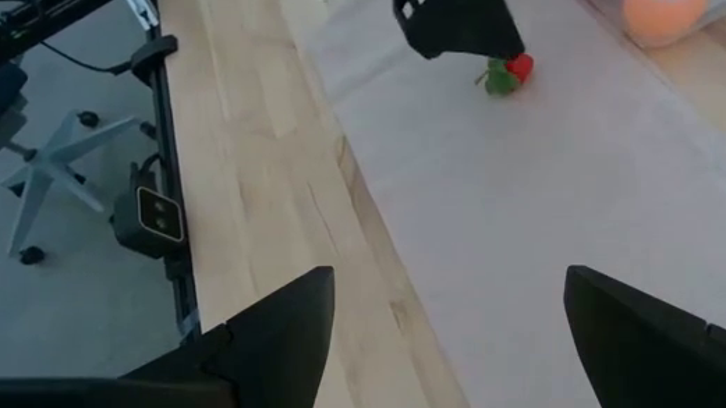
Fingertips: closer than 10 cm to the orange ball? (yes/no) no
